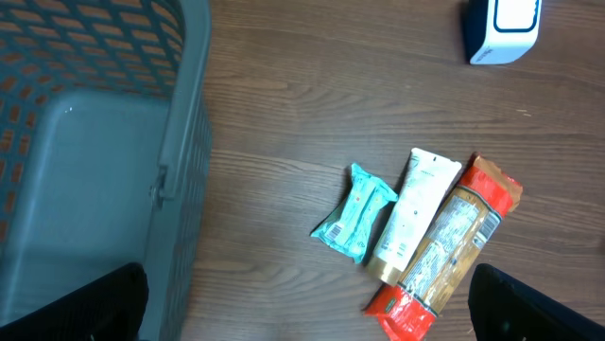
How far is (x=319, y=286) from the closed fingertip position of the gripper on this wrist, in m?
0.387

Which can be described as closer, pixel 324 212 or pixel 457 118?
pixel 324 212

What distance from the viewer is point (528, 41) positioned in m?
0.478

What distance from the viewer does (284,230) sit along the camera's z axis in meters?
0.462

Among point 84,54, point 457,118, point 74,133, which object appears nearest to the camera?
point 84,54

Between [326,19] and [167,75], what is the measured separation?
11.28 inches

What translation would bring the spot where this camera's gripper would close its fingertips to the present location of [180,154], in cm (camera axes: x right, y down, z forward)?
(-7.8, -4.4, 9.8)

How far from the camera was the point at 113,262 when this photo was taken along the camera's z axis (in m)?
0.428

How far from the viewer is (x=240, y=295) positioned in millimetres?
445

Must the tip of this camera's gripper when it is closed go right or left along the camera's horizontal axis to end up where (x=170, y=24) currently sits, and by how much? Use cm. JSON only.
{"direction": "left", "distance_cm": 11.5}

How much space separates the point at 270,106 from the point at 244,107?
41 mm

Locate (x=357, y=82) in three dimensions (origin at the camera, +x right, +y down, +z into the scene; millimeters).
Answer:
(88, -146, 505)

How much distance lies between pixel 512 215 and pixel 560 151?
149 millimetres

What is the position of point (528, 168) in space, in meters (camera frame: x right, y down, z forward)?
(0.381, -0.006, 0.515)

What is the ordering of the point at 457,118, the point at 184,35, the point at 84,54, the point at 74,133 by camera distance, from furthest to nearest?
the point at 457,118, the point at 74,133, the point at 84,54, the point at 184,35

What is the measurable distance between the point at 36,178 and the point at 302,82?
1.345ft

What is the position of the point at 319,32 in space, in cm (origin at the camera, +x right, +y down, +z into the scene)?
(2.6, -23.1, 51.1)

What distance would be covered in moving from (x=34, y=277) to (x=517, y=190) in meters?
0.722

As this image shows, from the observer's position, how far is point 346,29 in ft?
1.694

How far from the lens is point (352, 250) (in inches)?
17.59

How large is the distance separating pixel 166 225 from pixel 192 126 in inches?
2.73

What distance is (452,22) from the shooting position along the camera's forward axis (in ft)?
1.766

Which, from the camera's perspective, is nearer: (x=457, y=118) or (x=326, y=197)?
(x=326, y=197)

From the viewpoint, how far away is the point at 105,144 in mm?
448

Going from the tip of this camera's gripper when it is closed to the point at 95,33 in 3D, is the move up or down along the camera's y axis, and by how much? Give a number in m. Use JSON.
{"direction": "up", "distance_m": 0.166}

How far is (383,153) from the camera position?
1.619 feet

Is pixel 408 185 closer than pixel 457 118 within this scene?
Yes
